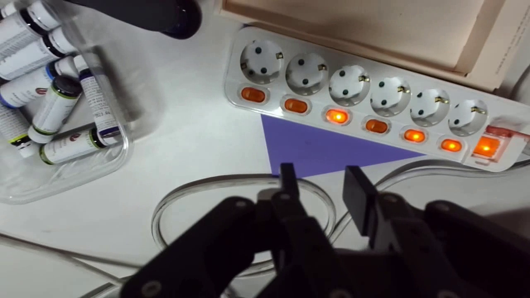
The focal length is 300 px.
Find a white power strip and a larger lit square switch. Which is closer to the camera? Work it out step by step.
White power strip: pixel (232, 85), depth: about 27.8 cm
Larger lit square switch: pixel (487, 146), depth: about 31.5 cm
Compare the depths: 27.8 < 31.5
Closer to the camera: white power strip
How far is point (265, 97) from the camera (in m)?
0.28
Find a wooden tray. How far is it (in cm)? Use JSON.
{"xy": [475, 41], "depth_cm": 29.7}
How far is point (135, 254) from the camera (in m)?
0.39
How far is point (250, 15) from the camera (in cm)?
28.7
